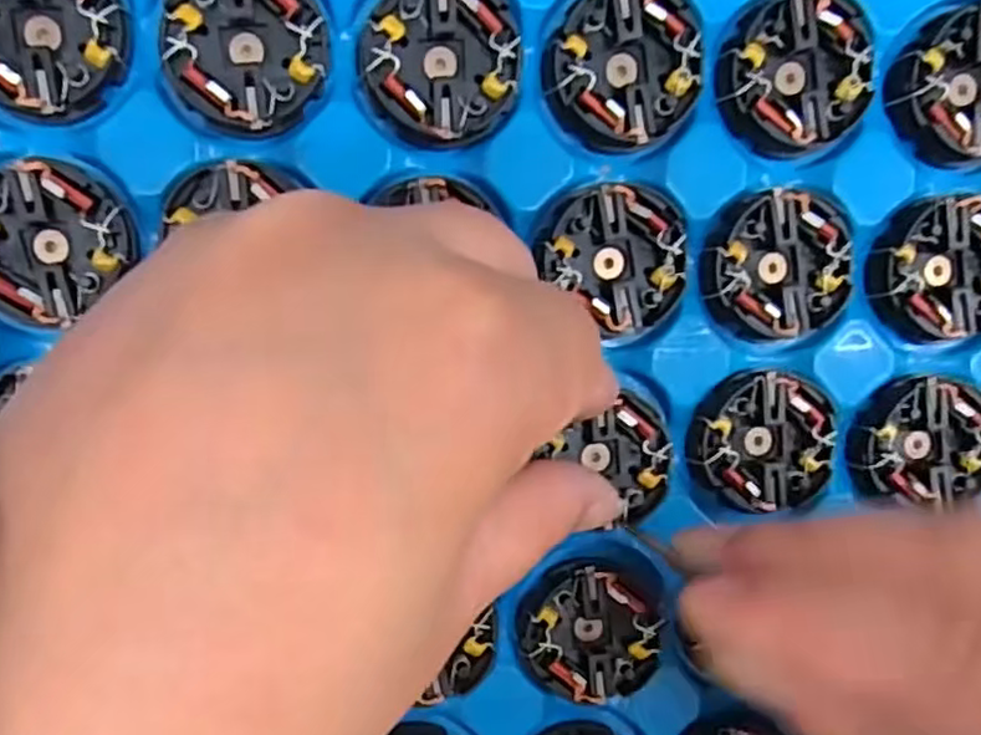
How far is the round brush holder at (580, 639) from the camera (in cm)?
17.6
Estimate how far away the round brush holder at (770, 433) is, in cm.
17.4
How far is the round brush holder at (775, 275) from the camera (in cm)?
16.9
